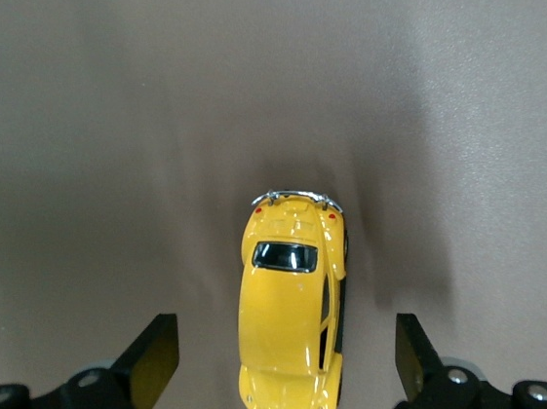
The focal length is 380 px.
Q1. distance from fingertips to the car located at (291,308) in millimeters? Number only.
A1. 19

